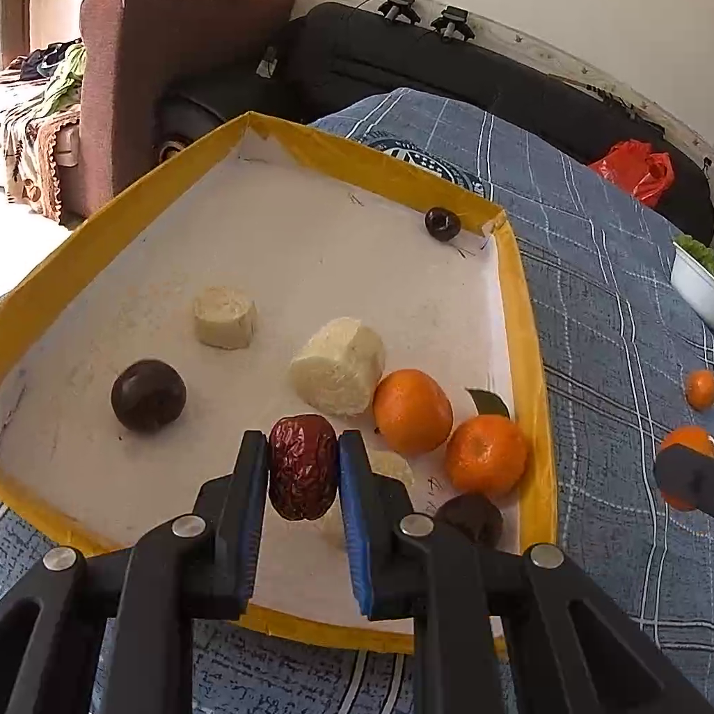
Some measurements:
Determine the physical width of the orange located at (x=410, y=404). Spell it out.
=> Three centimetres.
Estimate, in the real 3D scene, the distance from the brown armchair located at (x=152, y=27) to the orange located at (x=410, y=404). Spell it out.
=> One hundred thirty-one centimetres.
